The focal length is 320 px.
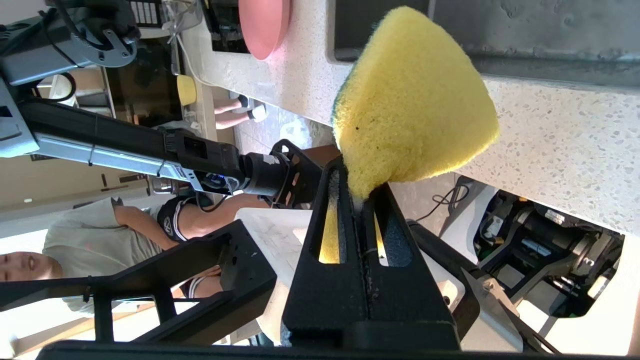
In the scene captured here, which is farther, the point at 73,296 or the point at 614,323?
the point at 614,323

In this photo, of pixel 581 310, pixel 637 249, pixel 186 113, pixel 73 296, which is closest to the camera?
pixel 73 296

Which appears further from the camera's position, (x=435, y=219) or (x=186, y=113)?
(x=186, y=113)

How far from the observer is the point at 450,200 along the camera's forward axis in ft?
3.69

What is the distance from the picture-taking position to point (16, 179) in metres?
2.94

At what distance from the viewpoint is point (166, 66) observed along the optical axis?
4.272ft

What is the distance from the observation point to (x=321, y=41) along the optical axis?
0.51m

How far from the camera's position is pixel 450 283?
1.305ft

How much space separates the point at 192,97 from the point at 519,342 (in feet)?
4.38

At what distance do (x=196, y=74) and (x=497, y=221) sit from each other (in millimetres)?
1178

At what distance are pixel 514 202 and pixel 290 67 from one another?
79.4cm

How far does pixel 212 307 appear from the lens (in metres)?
0.26

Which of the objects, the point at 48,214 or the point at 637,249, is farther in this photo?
the point at 48,214

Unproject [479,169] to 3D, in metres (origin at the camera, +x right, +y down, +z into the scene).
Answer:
(0.162, -0.010, 0.324)

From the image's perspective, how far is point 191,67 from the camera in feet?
3.95

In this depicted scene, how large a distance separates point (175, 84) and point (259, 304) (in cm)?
131.7

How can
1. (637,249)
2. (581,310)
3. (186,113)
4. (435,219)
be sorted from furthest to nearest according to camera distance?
(186,113)
(435,219)
(581,310)
(637,249)

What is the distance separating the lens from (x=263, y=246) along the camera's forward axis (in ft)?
1.01

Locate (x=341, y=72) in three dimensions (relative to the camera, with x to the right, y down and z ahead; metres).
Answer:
(0.031, -0.160, 0.481)

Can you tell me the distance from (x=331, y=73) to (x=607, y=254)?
89.1cm

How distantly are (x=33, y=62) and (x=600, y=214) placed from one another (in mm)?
571

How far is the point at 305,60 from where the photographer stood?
22.02 inches

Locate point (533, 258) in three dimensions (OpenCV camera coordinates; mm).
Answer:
(592, 220, 879)
